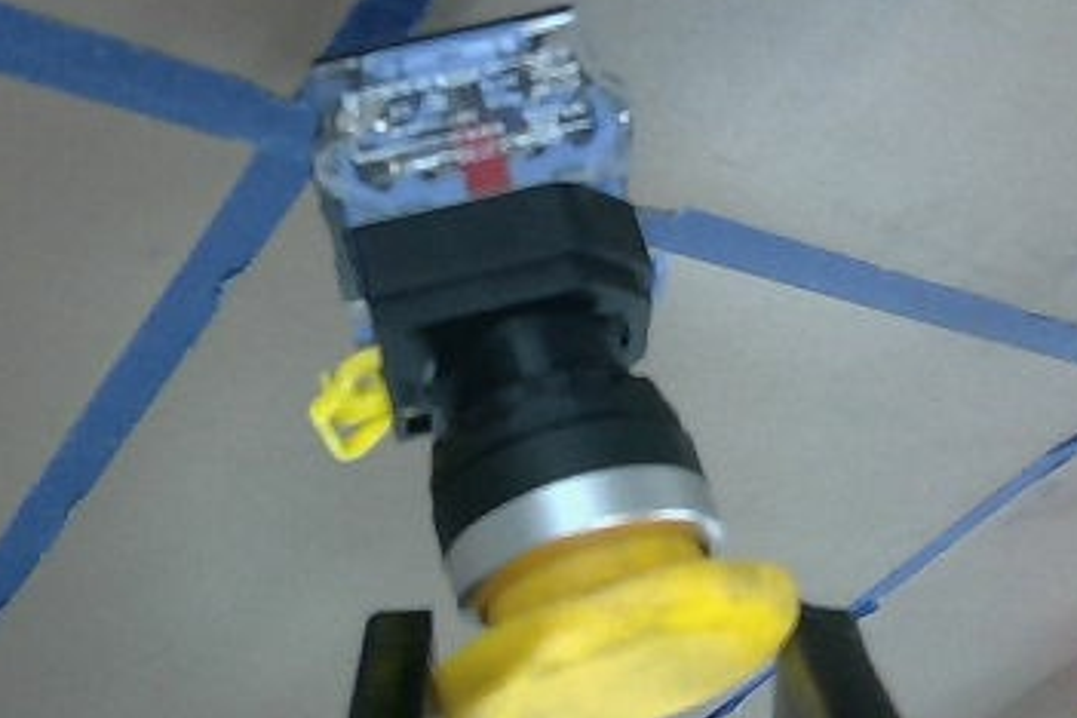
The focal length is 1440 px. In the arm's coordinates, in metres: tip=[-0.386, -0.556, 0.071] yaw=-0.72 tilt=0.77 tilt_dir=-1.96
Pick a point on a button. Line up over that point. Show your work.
Button: at (501, 283)
Where the gripper would land: (609, 672)
Gap right in the picture ~ -0.003 m
Gap up in the picture ~ 0.035 m
Picture right, in the arm's axes = (cos(yaw), sin(yaw)) = (cos(-0.72), sin(-0.72)) = (0.752, -0.659)
Picture up, in the arm's axes = (-sin(yaw), cos(yaw)) = (0.659, 0.752)
Move = gap right * picture right + gap up * picture up = -0.003 * (0.752, -0.659) + 0.035 * (0.659, 0.752) = (0.021, 0.028) m
Target = tip + move = (-0.386, -0.556) + (0.021, 0.028) = (-0.365, -0.528) m
Length of the move = sqrt(0.021**2 + 0.028**2) = 0.035 m
Already lined up (within 0.02 m)? 0.035 >= 0.02, so no
